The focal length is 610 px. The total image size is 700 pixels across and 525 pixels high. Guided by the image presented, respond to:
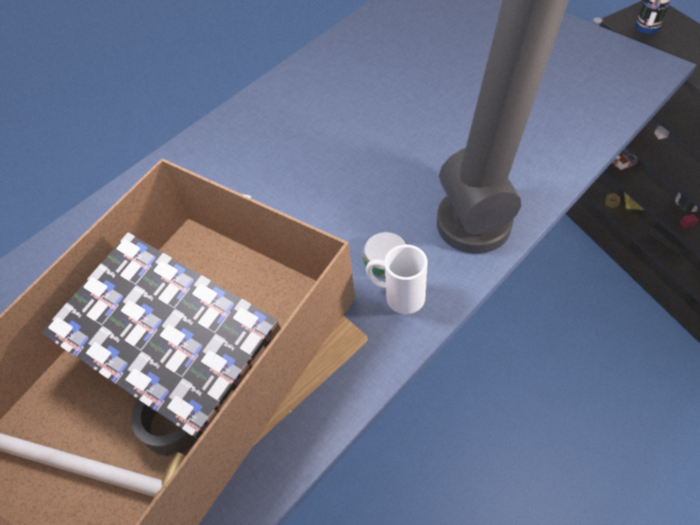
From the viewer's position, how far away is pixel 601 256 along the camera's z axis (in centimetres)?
198.5

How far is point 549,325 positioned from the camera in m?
1.86

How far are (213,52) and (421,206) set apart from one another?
1.91m

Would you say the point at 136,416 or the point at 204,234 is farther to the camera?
the point at 204,234

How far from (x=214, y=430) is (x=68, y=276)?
15.98 inches

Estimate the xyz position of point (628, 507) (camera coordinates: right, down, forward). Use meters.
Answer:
(0.706, 0.619, 1.548)

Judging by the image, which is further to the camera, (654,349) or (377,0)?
(654,349)

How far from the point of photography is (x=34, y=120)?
8.464ft

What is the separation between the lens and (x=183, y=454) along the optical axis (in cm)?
94.0

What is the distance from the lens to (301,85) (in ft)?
4.81

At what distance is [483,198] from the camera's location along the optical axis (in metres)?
1.03

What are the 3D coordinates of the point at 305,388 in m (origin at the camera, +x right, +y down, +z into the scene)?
(-0.073, 0.210, 1.014)

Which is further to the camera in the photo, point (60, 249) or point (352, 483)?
point (352, 483)

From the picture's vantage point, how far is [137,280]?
997 mm

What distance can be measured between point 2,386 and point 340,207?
2.217 feet

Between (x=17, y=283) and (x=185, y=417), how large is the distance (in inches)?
21.01

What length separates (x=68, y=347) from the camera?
37.41 inches
